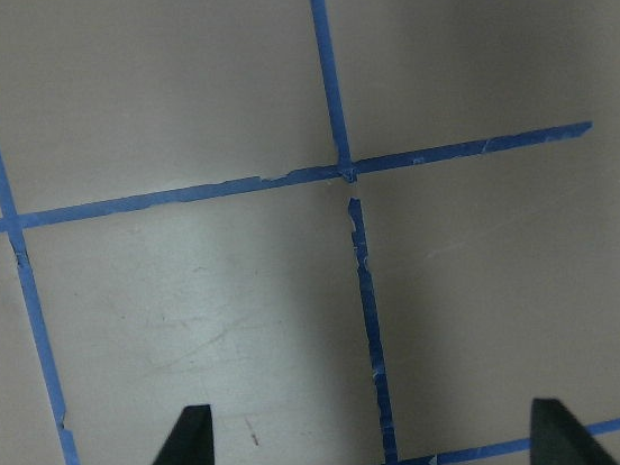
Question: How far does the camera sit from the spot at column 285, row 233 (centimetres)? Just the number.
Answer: 38.5

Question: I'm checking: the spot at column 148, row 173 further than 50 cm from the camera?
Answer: Nope

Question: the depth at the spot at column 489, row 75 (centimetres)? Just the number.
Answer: 37.3

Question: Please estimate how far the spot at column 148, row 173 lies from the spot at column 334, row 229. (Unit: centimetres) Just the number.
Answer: 13.9

